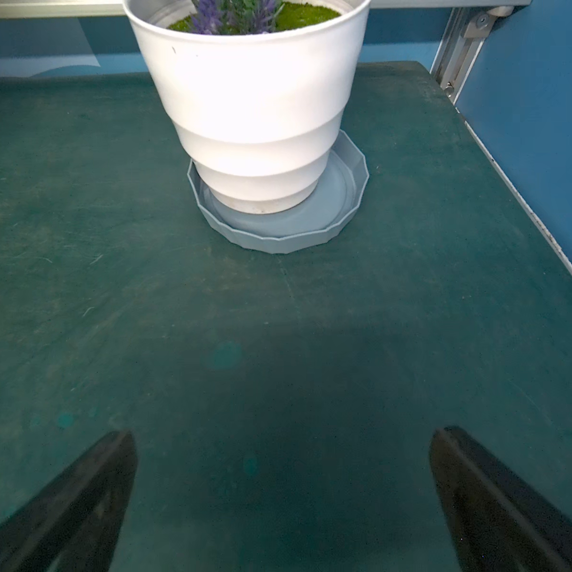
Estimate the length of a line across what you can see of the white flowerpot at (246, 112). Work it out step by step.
True span ≈ 10.4 cm
Edge pixels: (246, 35), (246, 212)
Apparent span = 212 - 35 = 177 px
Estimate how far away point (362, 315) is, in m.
0.211
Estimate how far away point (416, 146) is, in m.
0.316
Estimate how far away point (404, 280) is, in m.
0.228
